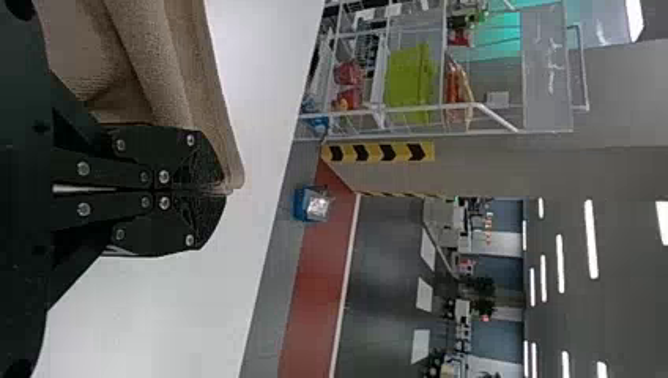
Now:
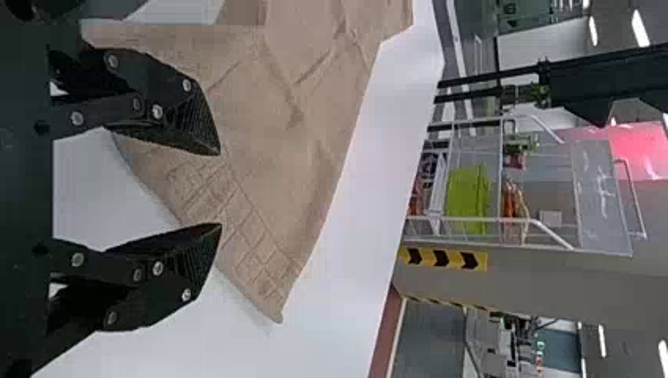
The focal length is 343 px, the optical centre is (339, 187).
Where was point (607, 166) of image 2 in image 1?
[559, 35]
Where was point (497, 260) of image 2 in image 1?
[443, 149]
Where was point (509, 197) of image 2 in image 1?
[453, 80]
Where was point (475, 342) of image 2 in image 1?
[431, 222]
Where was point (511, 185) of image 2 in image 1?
[455, 65]
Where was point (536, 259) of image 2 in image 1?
[482, 143]
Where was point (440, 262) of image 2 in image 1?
[387, 156]
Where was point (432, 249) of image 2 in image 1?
[378, 144]
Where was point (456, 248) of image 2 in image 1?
[401, 140]
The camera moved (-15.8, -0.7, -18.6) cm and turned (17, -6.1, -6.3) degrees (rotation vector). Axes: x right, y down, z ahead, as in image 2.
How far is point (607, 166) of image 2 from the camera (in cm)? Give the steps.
In image 1: (559, 35)
Lens distortion: small
Corrected for the turn = (559, 35) rotated by (-17, 6.1, 6.3) degrees = (606, 165)
Shift in x = 606 - 607 = -1 px, too small to triangulate
Depth by eye ≈ 182.0 cm
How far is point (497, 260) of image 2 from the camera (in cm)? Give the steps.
In image 1: (443, 149)
Lens distortion: small
Corrected for the turn = (443, 149) rotated by (-17, 6.1, 6.3) degrees = (485, 267)
Shift in x = 485 - 497 = -12 px
Pixels from centre = 485 - 339 = 146 px
Depth = (focal length · move right - pixels from centre · move ahead) / shift = (343 · (-15.8) - 146 · (-18.6)) / (-12) = (-5419.4 - (-2715.6)) / (-12) = -2703.8 / (-12) = 225.3 cm
